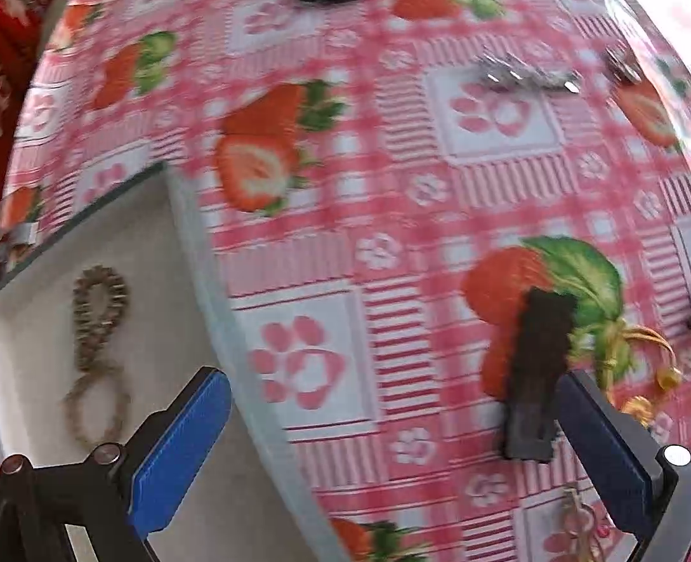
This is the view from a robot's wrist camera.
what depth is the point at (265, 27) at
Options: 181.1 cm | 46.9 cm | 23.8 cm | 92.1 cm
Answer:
23.8 cm
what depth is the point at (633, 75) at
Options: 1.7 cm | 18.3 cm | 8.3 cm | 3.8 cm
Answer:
18.3 cm
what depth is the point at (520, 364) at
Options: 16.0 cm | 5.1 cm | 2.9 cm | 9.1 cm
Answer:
16.0 cm
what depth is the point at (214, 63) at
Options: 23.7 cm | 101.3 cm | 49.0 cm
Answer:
23.7 cm
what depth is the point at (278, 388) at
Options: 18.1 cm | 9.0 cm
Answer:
18.1 cm
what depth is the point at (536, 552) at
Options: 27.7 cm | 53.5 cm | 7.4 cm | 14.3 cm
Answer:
14.3 cm
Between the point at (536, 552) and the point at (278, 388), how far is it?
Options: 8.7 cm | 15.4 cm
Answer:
15.4 cm
